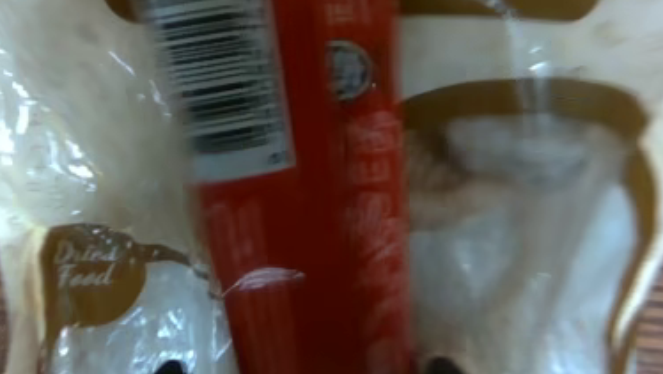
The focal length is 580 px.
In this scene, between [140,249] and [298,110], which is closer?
[298,110]

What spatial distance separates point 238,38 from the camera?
74 millimetres

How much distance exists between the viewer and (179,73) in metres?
0.075

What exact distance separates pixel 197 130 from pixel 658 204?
84mm

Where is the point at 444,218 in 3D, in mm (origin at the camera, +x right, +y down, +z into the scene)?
(20, 6, 103)

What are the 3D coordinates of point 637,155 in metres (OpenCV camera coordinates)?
(0.051, -0.005, 0.100)

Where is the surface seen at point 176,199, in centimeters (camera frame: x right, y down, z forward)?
(-2.9, 0.2, 10.6)

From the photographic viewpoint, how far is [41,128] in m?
0.097

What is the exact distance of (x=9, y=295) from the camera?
4.72 inches

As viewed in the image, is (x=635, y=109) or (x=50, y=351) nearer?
(x=635, y=109)

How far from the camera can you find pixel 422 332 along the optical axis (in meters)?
0.110

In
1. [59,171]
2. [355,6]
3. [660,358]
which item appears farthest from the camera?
[660,358]

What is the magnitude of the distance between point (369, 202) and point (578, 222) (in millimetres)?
44

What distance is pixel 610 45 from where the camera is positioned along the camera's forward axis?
3.21 inches

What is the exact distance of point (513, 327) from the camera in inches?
4.34

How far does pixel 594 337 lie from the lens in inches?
4.40

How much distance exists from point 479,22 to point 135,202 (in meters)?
0.070

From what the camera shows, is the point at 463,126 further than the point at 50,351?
No

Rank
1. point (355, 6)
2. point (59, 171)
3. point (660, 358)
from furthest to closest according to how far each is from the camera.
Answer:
point (660, 358)
point (59, 171)
point (355, 6)

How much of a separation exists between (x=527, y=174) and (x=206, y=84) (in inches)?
2.15

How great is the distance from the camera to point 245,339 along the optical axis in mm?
87

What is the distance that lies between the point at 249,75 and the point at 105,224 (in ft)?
0.179
